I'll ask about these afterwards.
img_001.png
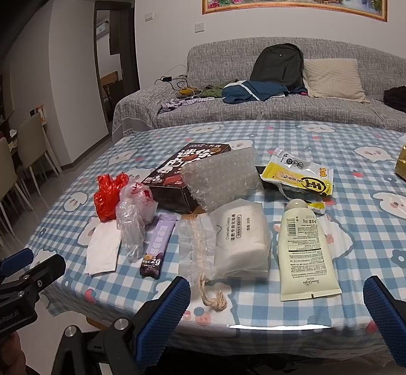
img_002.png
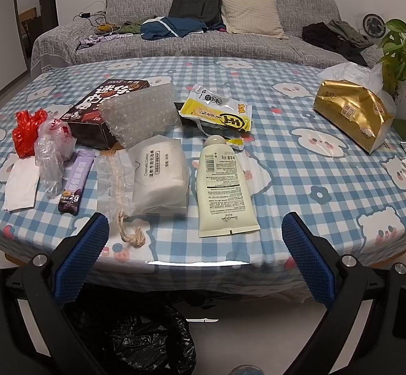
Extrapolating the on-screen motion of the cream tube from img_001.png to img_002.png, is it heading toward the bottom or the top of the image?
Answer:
The top
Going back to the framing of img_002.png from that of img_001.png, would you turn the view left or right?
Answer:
Right
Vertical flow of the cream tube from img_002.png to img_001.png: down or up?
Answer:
Down
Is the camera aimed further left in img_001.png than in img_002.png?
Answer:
Yes
